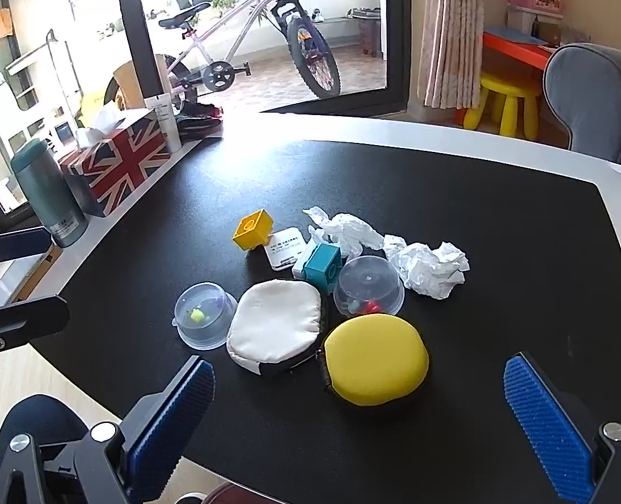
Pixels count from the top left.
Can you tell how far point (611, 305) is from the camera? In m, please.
about 0.237 metres
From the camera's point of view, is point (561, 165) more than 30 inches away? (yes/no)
no
